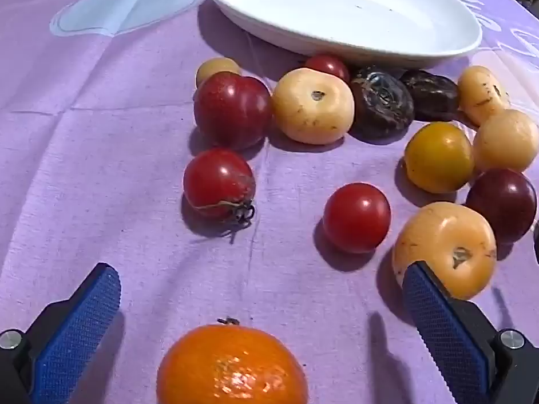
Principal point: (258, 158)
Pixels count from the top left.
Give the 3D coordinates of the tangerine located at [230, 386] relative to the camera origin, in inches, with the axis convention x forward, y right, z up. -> [3.1, -0.3, -2.3]
